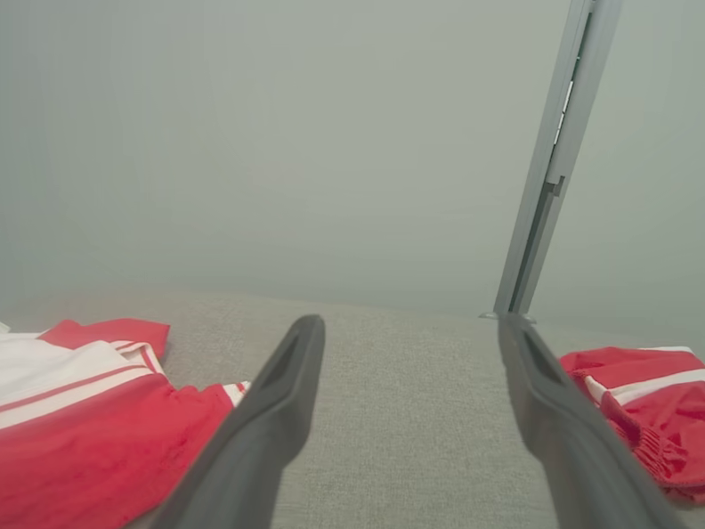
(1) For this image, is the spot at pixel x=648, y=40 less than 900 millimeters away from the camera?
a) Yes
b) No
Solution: a
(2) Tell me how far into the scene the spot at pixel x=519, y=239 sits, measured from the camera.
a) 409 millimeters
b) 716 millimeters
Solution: b
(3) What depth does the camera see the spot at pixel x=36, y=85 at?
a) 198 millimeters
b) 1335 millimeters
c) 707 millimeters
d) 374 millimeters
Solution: c
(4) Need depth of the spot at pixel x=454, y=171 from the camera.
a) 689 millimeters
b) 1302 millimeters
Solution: a
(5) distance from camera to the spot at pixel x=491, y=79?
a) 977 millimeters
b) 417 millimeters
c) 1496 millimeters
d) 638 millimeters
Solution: d
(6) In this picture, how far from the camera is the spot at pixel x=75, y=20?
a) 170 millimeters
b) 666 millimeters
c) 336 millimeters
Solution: b
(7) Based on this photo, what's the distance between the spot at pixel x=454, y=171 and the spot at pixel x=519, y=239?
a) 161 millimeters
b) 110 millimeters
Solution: a
